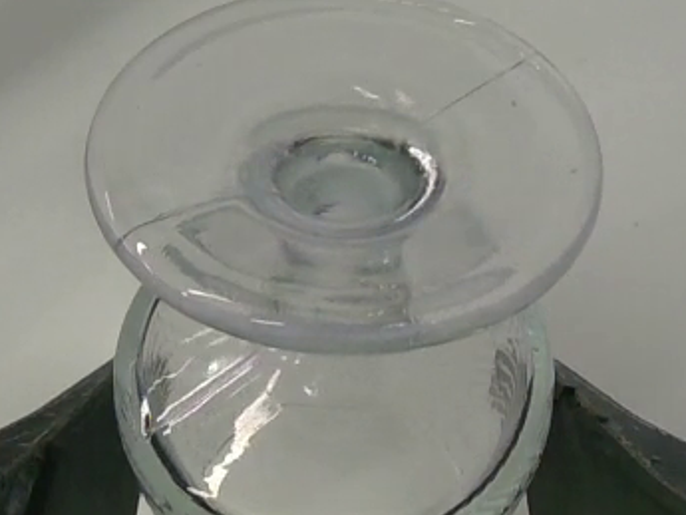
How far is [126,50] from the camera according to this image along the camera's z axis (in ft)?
1.83

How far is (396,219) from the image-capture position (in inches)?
4.43

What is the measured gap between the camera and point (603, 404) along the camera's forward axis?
115mm

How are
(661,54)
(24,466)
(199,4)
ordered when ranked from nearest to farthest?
1. (24,466)
2. (661,54)
3. (199,4)

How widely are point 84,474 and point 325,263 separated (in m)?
0.04

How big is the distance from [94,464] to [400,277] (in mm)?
52

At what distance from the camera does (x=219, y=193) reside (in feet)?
0.37

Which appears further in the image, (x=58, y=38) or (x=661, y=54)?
(x=58, y=38)

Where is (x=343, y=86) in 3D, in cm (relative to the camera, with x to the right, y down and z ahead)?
(0.0, -2.8, 12.7)

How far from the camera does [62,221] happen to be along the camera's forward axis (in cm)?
50.1

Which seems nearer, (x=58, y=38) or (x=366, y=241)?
(x=366, y=241)

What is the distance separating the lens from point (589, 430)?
0.11m

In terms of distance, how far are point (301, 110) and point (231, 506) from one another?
0.201ft

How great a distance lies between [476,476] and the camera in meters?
0.12

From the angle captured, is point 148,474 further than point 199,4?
No

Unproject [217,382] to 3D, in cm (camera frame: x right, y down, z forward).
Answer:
(-2.0, 2.0, 12.3)

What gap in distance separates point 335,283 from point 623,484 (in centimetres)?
4.4

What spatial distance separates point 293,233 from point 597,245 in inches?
13.27

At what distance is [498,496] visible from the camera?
116 mm

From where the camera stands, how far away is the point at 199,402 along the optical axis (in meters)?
0.12

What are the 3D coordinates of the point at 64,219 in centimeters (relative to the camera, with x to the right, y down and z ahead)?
(-17.8, -2.4, 50.2)

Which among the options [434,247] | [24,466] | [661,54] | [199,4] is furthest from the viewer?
[199,4]

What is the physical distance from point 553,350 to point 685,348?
2.50 inches
